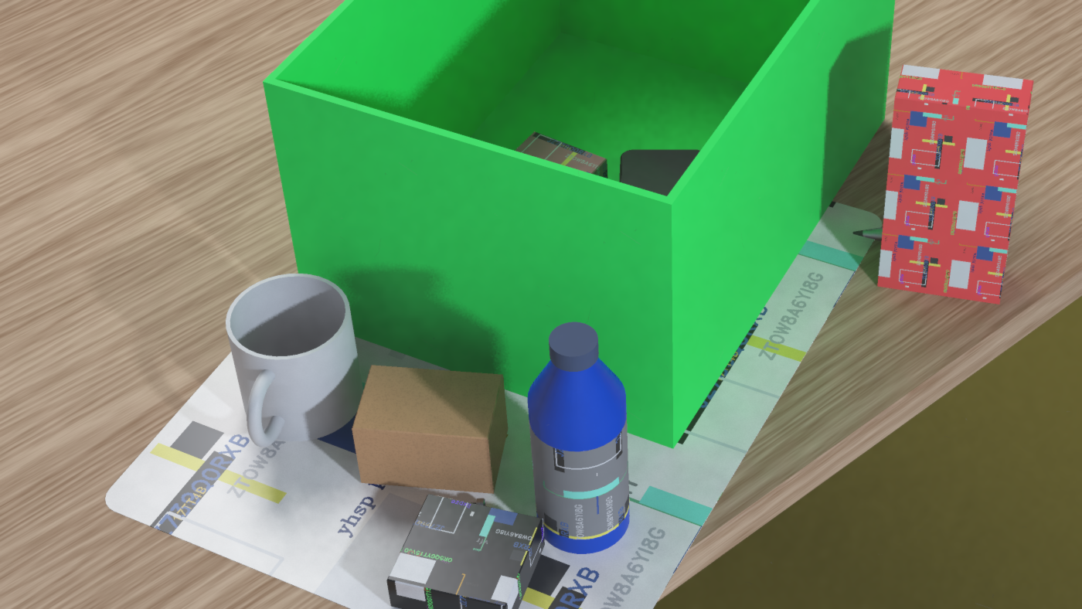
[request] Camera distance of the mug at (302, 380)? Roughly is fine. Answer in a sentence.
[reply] Measured from the camera, the mug at (302, 380) is 132 centimetres away.
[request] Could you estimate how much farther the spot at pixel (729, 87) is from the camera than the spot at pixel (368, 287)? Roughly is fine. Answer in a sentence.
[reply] Relative to the spot at pixel (368, 287), the spot at pixel (729, 87) is further back by 23 centimetres.
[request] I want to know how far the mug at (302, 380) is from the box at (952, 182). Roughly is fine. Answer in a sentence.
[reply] Measured point to point, the mug at (302, 380) and the box at (952, 182) are 47 centimetres apart.
